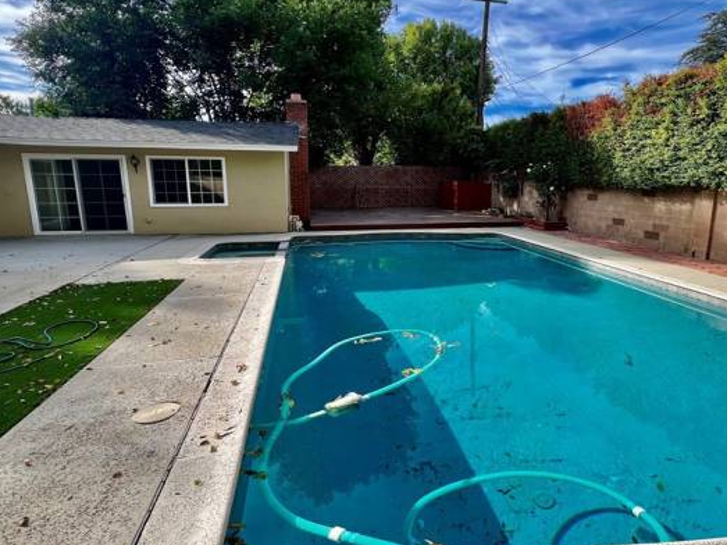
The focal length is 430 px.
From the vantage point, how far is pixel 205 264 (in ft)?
25.2

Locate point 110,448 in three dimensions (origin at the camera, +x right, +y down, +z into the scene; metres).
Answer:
(-1.37, 0.97, 2.73)

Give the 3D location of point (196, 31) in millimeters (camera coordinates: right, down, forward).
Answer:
(-5727, -8607, 15681)

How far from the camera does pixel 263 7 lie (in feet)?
50.6

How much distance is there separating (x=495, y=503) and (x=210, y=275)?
209 inches

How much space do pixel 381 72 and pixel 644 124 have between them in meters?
11.4

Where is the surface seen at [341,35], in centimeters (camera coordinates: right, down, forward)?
(-69, -881, 1560)

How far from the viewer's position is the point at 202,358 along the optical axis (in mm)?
3921

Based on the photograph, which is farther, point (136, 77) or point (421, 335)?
point (136, 77)

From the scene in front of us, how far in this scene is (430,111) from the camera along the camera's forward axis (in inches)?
750

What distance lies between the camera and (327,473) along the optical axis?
319cm

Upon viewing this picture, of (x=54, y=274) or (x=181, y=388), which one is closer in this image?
(x=181, y=388)

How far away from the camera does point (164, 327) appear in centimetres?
468

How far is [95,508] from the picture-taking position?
2.27m

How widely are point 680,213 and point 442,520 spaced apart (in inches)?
342

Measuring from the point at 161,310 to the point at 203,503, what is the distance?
133 inches

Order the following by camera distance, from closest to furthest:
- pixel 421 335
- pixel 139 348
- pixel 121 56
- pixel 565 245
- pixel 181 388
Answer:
pixel 181 388
pixel 139 348
pixel 421 335
pixel 565 245
pixel 121 56

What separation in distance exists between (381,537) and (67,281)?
6.02 m

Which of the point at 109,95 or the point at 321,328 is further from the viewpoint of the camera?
the point at 109,95

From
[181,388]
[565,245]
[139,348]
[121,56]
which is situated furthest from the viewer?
[121,56]

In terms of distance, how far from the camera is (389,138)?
20169 mm

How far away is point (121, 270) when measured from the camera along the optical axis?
7.37 m

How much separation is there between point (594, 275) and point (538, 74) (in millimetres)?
13126
